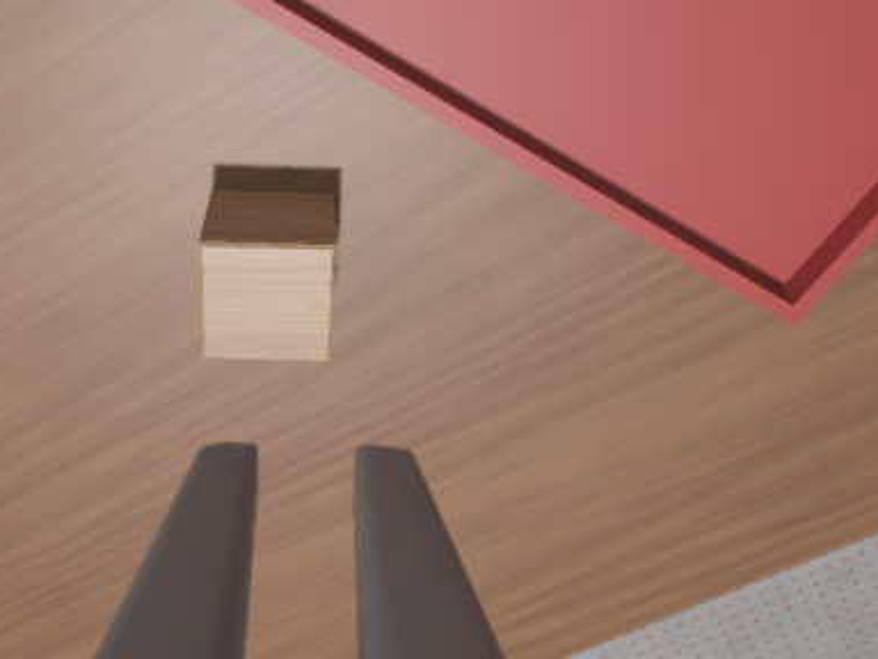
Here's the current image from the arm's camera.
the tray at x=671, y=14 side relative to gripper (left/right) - Right.
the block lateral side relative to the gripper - Left.
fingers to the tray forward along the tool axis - 0.28 m.
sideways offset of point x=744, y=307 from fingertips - 0.19 m right.
